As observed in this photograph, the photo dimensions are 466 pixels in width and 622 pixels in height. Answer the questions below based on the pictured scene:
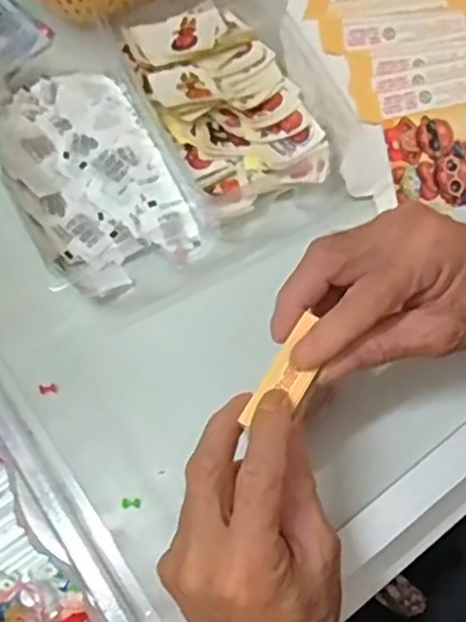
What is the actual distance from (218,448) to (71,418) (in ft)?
0.462

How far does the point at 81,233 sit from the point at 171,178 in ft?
0.233

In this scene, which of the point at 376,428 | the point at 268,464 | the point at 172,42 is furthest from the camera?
the point at 172,42

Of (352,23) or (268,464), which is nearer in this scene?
(268,464)

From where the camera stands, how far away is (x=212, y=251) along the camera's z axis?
461 millimetres

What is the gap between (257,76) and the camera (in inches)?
19.26

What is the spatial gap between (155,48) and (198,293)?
17.8cm

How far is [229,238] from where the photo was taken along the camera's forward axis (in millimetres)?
461

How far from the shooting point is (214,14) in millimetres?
510

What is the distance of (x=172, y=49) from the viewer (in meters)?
0.498

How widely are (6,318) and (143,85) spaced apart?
180mm

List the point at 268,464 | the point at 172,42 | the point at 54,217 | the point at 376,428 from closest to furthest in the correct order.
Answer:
the point at 268,464, the point at 376,428, the point at 54,217, the point at 172,42

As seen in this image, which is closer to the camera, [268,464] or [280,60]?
[268,464]

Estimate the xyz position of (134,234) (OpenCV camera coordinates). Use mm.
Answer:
(-63, -48, 465)

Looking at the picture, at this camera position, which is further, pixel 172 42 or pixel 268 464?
pixel 172 42

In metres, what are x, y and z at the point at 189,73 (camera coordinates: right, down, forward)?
(-0.028, -0.160, 0.489)

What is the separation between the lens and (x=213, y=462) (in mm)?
318

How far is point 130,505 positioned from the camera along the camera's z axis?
0.408 m

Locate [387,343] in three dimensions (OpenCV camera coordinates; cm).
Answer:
(7.7, 1.6, 33.6)

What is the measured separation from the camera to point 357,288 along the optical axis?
319 millimetres

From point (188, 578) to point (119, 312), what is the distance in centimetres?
19.9

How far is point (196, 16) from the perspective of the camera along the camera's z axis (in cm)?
51.1

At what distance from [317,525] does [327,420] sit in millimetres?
126
